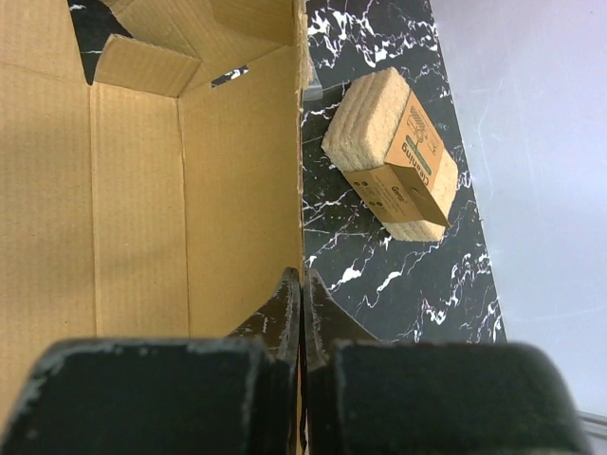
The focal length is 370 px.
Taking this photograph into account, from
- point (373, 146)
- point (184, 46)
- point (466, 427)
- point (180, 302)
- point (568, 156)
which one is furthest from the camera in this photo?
point (568, 156)

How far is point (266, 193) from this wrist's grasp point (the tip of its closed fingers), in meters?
0.057

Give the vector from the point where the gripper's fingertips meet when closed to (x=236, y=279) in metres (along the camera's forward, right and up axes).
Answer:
(0.051, -0.036, -0.006)

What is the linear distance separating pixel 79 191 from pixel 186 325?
9.6cm

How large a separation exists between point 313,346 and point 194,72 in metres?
0.192

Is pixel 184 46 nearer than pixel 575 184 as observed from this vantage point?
Yes

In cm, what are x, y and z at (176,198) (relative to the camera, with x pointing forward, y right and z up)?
(22.5, -7.9, 2.0)

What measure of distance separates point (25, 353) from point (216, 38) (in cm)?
18.2

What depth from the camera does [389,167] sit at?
1.015 feet

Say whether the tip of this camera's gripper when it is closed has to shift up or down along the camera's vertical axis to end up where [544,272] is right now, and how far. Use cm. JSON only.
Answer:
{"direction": "down", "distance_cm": 4.5}

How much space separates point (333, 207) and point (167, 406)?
30.9cm

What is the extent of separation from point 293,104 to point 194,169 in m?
0.079

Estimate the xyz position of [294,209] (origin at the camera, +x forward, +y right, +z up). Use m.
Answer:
(0.174, -0.006, 0.010)

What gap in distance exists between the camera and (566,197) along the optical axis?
518 millimetres

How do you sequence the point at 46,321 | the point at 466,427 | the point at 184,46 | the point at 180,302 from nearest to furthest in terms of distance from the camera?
the point at 466,427 < the point at 46,321 < the point at 184,46 < the point at 180,302

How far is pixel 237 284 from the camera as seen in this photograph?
0.199 meters

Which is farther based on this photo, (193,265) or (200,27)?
(193,265)

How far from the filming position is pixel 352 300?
34.5 centimetres

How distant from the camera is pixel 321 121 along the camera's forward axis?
332mm

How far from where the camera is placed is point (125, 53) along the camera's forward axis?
0.626ft

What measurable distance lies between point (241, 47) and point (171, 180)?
0.087 m

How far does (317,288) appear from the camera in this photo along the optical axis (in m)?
0.118

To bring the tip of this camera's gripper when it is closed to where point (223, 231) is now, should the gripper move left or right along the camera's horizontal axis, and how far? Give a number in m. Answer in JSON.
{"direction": "left", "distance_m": 0.045}

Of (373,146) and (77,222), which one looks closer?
(77,222)

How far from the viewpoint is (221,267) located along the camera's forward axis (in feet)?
0.682

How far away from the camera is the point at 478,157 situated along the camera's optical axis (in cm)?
56.7

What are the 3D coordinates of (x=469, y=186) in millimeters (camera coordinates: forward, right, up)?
(579, 255, 71)
